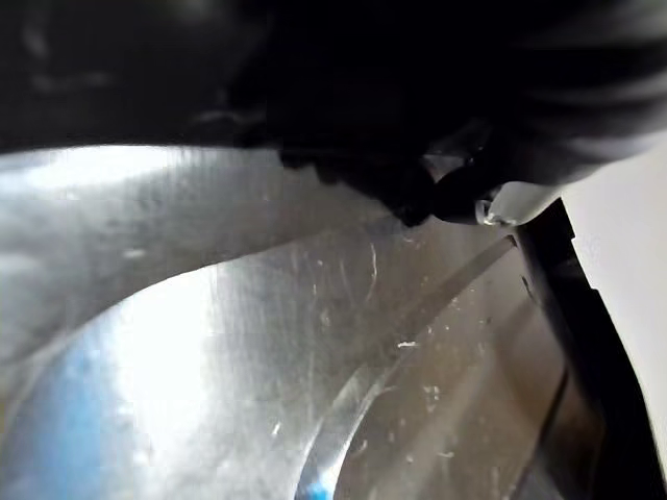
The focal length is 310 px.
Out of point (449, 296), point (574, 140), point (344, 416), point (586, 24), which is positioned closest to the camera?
point (586, 24)

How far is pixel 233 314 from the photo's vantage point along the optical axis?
106mm

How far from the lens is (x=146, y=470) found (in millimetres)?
84

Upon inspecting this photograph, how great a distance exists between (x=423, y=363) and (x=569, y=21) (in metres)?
0.12

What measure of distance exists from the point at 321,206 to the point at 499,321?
0.14 m

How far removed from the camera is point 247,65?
10.1cm

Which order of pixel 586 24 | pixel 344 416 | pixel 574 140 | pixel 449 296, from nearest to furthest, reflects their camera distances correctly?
pixel 586 24 < pixel 574 140 < pixel 344 416 < pixel 449 296

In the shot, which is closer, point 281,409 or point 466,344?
point 281,409

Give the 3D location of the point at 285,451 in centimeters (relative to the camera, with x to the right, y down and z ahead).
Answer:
(-1.7, 5.8, 9.4)

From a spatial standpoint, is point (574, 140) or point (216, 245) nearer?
point (574, 140)

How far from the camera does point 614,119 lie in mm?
75

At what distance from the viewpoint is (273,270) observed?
0.11 m

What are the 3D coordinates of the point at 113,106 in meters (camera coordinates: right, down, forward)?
(-0.073, -0.048, 0.100)

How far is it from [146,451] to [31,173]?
3.55 inches

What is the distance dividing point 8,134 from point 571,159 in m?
0.16

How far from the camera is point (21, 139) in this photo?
94mm

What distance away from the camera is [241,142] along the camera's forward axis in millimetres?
115

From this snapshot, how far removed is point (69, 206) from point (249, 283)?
0.06 metres

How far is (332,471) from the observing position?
3.84 inches

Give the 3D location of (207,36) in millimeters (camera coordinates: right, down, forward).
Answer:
(-38, -63, 90)

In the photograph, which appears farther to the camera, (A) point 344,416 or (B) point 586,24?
(A) point 344,416

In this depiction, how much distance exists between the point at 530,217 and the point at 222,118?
0.407 ft

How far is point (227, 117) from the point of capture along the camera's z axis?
11.2cm
